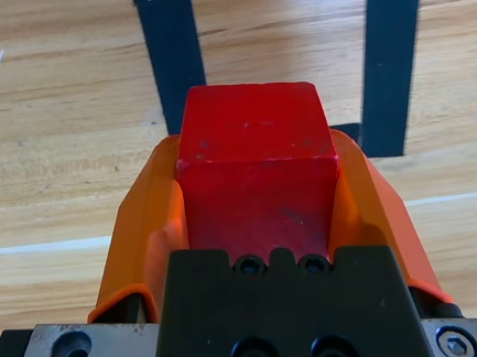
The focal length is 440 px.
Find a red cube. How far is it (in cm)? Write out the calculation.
Pixel: (255, 160)
Endpoints: (176, 174), (339, 169)
Span in the image = √((339 - 176)² + (174 - 169)²) = 163 px
Actual span ≈ 4.0 cm
Distance = focal length × actual span / span in the image = 440 × 4.0 / 163 = 10.8 cm
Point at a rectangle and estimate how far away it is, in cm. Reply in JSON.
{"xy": [391, 22], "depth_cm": 16.1}
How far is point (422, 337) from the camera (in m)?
0.063
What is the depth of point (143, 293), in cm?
8.4
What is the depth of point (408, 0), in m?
0.157
